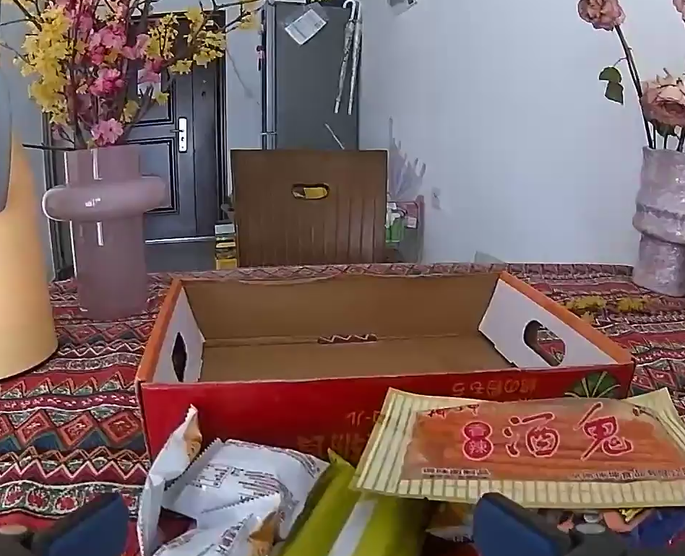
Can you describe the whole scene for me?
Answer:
An open, empty cardboard box sits on a patterned tablecloth, with several packaged snacks piled in front of it. Vases of flowers stand on either side, and a brown chair is on the far side of the table. Behind that are a dark door, a tall grey cabinet or fridge and a pale wall.
What's the distance from my viewpoint to the orange snack packet near column 525, row 448? Answer in inches.
Answer:
9.0
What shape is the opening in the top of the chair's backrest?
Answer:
It is a rounded, elongated slot.
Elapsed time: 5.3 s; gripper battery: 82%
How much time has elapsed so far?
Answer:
The elapsed time is 5.3 s.
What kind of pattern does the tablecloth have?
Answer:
It has rows of geometric shapes such as diamonds and zigzags, mostly in red with other colours.
